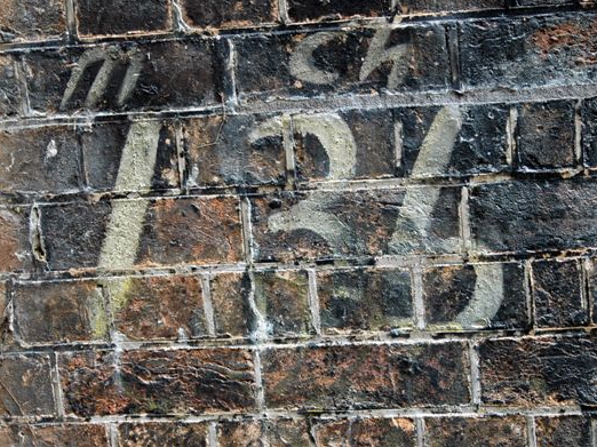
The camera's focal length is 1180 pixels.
How far does the reddish brown brick seen at x=367, y=375 extend at its longest? Reply in plain English. Best guess, 0.7 ft.
What depth would a depth sensor at the camera report for the reddish brown brick seen at x=367, y=375? Reply in plain English. That's 4.3 ft.
